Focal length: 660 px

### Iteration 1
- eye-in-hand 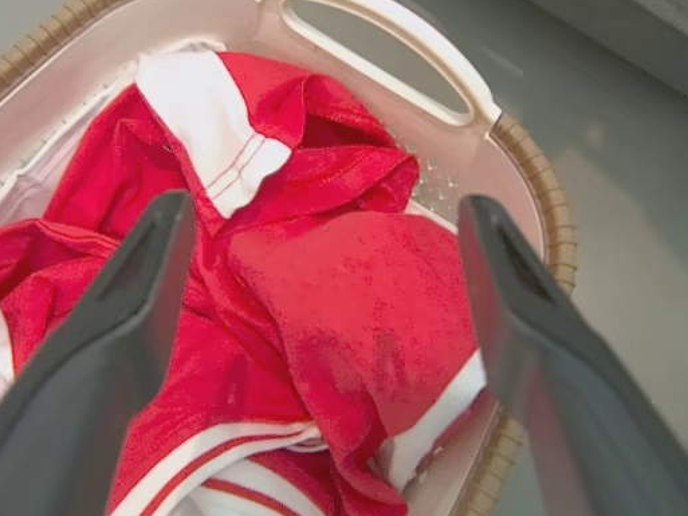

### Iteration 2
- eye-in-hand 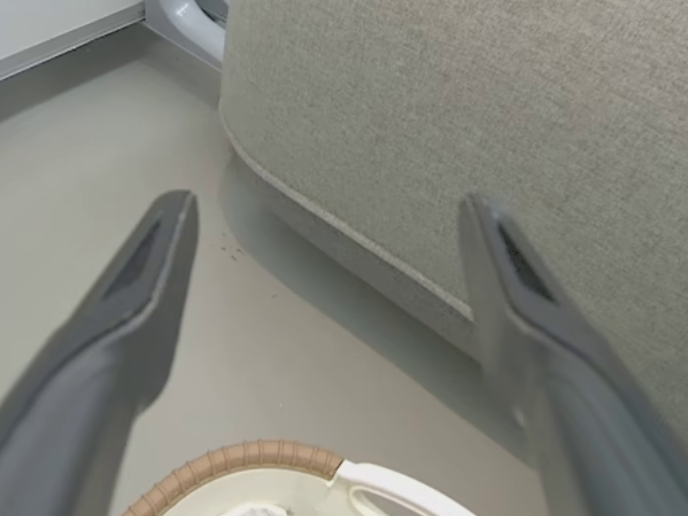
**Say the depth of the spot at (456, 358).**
51.8 cm.

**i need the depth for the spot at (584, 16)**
28.1 cm.

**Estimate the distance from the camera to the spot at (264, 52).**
38.8 cm.

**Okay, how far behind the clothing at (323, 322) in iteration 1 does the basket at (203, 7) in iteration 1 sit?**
4.9 cm.

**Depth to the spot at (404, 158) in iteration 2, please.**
36.0 cm.

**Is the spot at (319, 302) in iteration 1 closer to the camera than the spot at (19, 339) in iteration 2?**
Yes.

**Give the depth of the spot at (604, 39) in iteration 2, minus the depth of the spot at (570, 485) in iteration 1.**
20.8 cm.

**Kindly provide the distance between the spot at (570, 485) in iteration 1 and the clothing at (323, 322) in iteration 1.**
16.0 cm.

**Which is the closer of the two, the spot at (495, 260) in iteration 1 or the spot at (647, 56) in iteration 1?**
The spot at (495, 260) in iteration 1.

